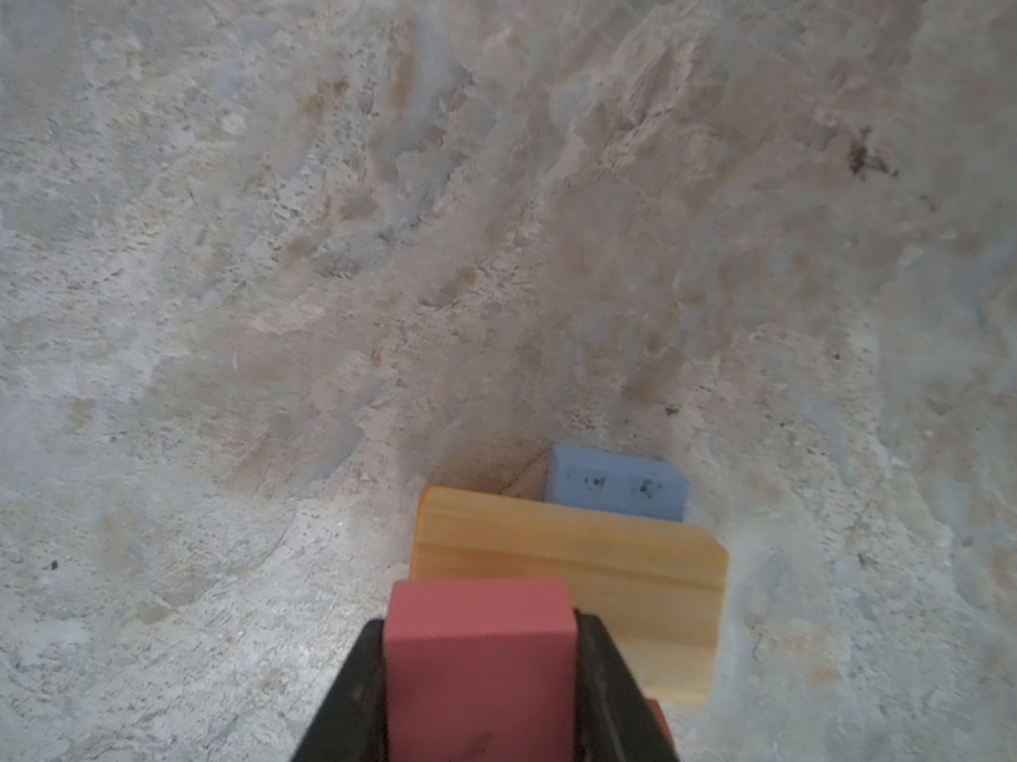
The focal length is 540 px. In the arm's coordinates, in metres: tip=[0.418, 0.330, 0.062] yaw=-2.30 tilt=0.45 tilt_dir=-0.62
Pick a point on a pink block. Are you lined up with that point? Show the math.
Pink block: pixel (475, 639)
Going straight down, the gripper lands at: (476, 651)
Error right in the image ≈ 0.000 m
Error up in the image ≈ 0.008 m
Image right, in the arm's axes = (cos(yaw), sin(yaw)) = (cos(-2.30), sin(-2.30)) = (-0.666, -0.746)
Image up, in the arm's axes = (-sin(yaw), cos(yaw)) = (0.746, -0.666)
Move = error right · image right + error up · image up = 0.000 · (-0.666, -0.746) + 0.008 · (0.746, -0.666) = (0.006, -0.005) m
New position = tip + move = (0.418, 0.330) + (0.006, -0.005) = (0.424, 0.325) m
Distance to move = √(0.006² + (-0.005)²) = 0.008 m
Lined up (within 0.02 m)? 0.008 < 0.02, so yes
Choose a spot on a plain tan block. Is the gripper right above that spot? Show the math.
Plain tan block: pixel (643, 572)
Going straight down, the gripper lands at: (476, 651)
Error right in the image ≈ 0.031 m
Error up in the image ≈ 0.009 m
Image right, in the arm's axes = (cos(yaw), sin(yaw)) = (cos(-2.30), sin(-2.30)) = (-0.666, -0.746)
Image up, in the arm's axes = (-sin(yaw), cos(yaw)) = (0.746, -0.666)
Move = error right · image right + error up · image up = 0.031 · (-0.666, -0.746) + 0.009 · (0.746, -0.666) = (-0.014, -0.029) m
New position = tip + move = (0.418, 0.330) + (-0.014, -0.029) = (0.404, 0.301) m
Distance to move = √((-0.014)² + (-0.029)²) = 0.032 m
Lined up (within 0.02 m)? 0.032 ≥ 0.02, so no
